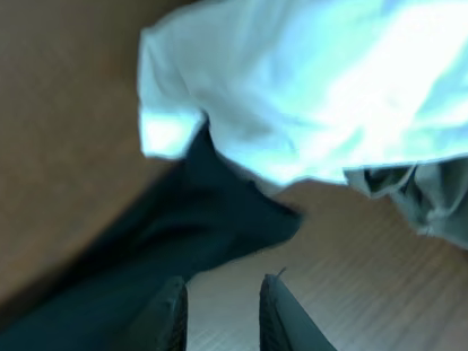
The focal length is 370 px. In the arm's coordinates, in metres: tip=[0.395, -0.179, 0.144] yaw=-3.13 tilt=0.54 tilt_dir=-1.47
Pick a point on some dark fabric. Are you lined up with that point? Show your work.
Dark fabric: pixel (202, 220)
Going straight down, the gripper lands at: (237, 246)
Offset right in the picture ~ -0.023 m
Offset up in the picture ~ 0.016 m
Picture right, in the arm's axes = (cos(yaw), sin(yaw)) = (cos(-3.13), sin(-3.13)) = (-1.000, -0.012)
Picture up, in the arm's axes = (-sin(yaw), cos(yaw)) = (0.012, -1.000)
Move = offset right * picture right + offset up * picture up = -0.023 * (-1.000, -0.012) + 0.016 * (0.012, -1.000) = (0.023, -0.016) m
Goal = tip + move = (0.395, -0.179) + (0.023, -0.016) = (0.418, -0.195) m
Length of the move = sqrt(0.023**2 + (-0.016)**2) = 0.028 m
Lined up (within 0.02 m)? 0.028 >= 0.02, so no
